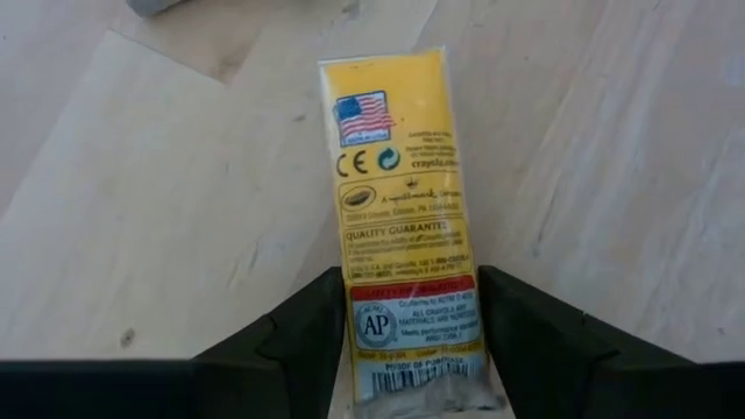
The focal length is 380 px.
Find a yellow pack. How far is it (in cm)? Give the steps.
Pixel: (394, 175)
Endpoints: (388, 56), (420, 382)
Apparent size = sqrt((420 - 388)^2 + (382 - 56)^2) = 328 px
Real size ≈ 7.6 cm
Distance from the camera = focal length * real size / apparent size = 380 * 7.6 / 328 = 8.8 cm
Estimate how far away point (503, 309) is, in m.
0.088
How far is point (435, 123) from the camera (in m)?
0.088
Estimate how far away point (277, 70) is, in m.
0.101
